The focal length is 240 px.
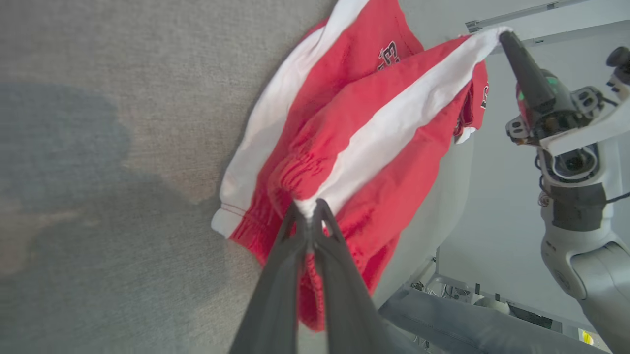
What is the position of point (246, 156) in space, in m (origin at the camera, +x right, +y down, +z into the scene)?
(-0.042, -0.020, 0.150)

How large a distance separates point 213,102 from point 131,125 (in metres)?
0.047

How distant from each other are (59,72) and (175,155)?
0.059 m

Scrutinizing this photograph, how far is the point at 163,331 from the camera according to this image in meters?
0.138

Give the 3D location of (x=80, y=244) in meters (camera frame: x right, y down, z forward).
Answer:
(-0.108, 0.026, 0.108)

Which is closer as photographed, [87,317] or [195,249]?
[87,317]

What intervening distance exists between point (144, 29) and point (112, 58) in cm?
2.2

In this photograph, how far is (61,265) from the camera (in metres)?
0.103

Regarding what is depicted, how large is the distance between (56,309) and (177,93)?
0.394 ft

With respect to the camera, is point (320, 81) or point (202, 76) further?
point (320, 81)

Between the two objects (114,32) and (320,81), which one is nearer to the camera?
(114,32)

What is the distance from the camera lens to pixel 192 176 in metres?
0.144

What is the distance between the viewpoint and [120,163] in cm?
11.7

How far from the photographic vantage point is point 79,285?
108mm

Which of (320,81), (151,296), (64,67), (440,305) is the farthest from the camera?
(440,305)

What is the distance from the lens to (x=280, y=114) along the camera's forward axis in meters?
0.157

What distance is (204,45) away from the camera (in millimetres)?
138

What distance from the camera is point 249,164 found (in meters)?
0.150

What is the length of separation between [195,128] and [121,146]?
3.9 centimetres

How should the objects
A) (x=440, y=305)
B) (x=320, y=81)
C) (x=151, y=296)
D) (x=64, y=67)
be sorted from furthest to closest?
(x=440, y=305)
(x=320, y=81)
(x=151, y=296)
(x=64, y=67)

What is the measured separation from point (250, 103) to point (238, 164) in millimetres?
49

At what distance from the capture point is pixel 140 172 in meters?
0.124

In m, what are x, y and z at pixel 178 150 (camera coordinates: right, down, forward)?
(-0.078, -0.021, 0.137)
